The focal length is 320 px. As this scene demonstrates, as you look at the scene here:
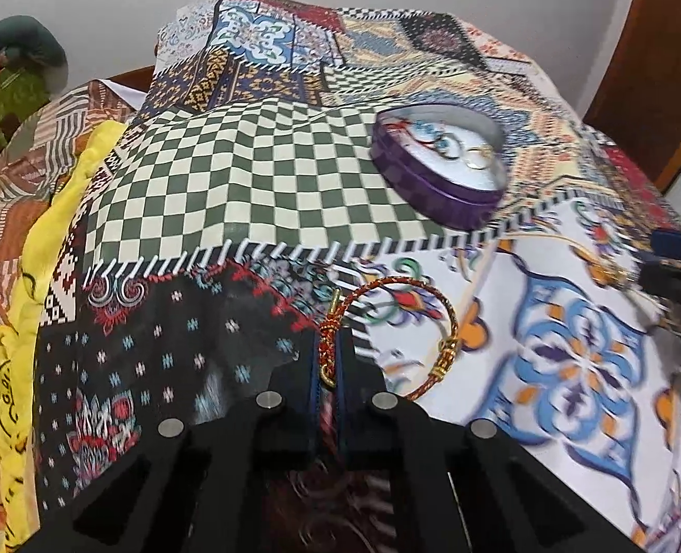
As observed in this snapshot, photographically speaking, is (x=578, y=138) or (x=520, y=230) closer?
(x=520, y=230)

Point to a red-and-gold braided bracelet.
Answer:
(437,305)

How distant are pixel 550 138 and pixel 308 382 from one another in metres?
0.287

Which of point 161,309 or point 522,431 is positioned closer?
point 522,431

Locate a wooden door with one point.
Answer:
(660, 55)

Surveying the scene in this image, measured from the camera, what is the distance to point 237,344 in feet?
0.443

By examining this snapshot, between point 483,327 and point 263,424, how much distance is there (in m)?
0.121

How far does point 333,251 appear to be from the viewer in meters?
0.179

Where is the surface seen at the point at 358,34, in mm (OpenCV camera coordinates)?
(43, -489, 508)

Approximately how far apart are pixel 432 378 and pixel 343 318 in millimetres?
51

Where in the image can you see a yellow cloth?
[39, 256]

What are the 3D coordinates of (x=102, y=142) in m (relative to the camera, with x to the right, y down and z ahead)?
(-0.308, -0.171, 0.299)

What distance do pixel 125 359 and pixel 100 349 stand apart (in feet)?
0.065

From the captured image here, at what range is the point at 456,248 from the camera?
18.5 cm

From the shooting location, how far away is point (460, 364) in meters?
0.137

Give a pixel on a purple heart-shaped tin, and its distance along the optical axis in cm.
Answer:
(437,184), 17.4 cm

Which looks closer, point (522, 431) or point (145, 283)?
point (522, 431)

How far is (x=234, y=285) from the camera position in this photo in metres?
0.155

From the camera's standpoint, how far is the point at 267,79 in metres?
0.332

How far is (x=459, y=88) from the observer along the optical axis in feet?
0.976

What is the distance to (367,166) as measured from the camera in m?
0.216
